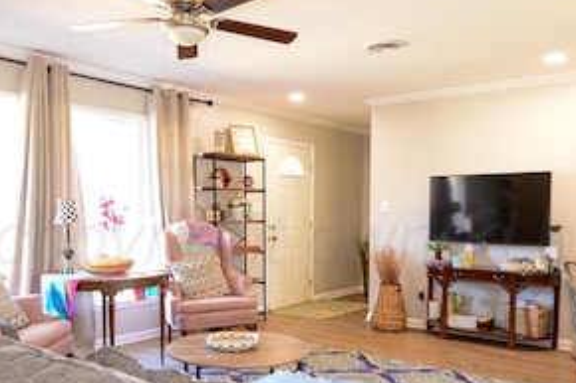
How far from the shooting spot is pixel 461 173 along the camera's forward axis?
600 cm

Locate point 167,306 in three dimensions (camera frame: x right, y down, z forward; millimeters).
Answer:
(-1113, 1075, 4955)

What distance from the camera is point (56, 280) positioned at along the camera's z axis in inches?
167

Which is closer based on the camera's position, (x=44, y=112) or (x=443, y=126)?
(x=44, y=112)

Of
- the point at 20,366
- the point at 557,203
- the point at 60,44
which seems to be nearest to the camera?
the point at 20,366

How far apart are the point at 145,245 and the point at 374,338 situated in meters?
2.52

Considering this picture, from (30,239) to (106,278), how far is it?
0.72 m

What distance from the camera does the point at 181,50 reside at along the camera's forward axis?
11.2 ft

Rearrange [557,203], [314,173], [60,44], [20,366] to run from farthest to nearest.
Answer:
[314,173] > [557,203] > [60,44] > [20,366]

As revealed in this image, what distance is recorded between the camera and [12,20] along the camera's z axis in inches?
152

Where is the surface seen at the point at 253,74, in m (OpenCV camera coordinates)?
(-0.34, -1.08, 5.32)

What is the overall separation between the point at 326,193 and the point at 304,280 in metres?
1.32

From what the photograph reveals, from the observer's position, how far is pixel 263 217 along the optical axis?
6644mm

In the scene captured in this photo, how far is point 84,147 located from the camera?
5.14m

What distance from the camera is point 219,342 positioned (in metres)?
3.22

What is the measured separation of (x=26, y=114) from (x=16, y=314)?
5.99 feet

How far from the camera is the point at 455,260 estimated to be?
18.6ft

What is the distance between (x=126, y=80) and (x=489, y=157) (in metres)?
3.75

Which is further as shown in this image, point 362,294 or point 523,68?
point 362,294

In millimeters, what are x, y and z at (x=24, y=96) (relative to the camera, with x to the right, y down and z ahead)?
(-2141, -755, 4482)

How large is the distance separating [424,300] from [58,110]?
4237 millimetres

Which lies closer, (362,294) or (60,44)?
(60,44)

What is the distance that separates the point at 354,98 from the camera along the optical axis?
21.4ft
